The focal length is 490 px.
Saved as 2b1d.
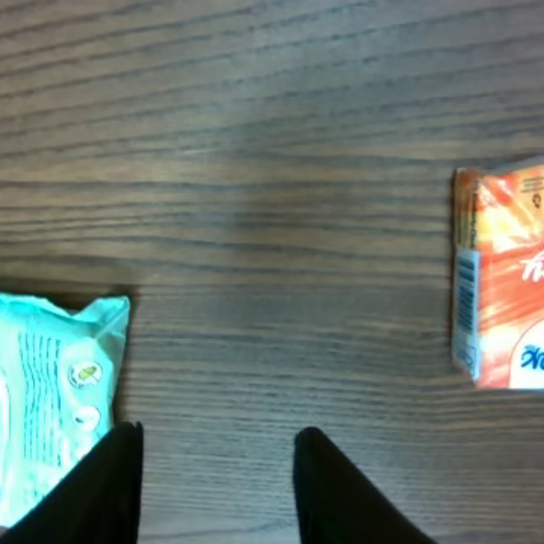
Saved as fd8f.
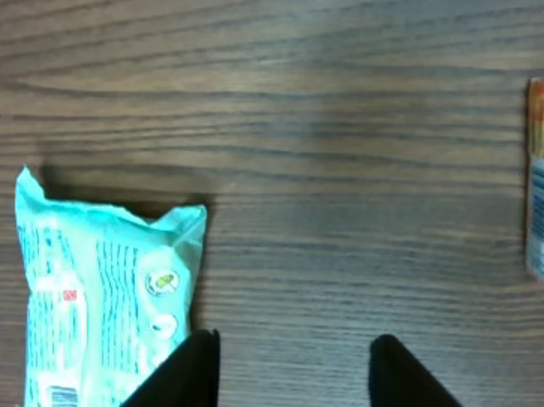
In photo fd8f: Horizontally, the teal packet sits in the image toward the left.
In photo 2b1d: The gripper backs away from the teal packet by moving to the right.
